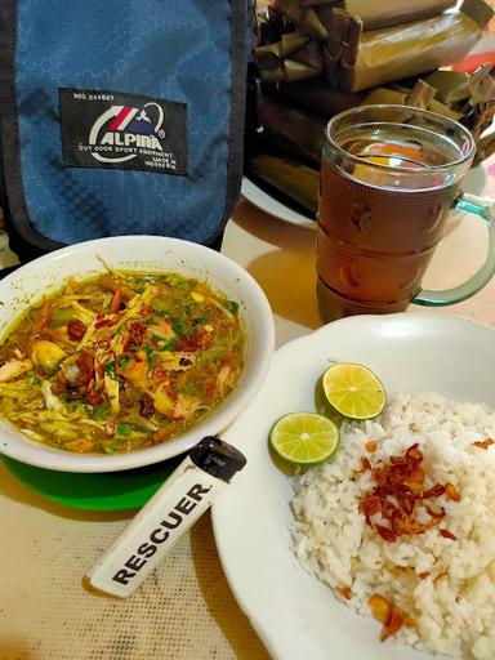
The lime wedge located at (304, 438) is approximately 1.3 inches in width.
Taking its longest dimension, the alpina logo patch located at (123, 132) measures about 2.9 inches.
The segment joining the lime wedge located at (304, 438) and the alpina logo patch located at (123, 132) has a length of 8.2 inches.
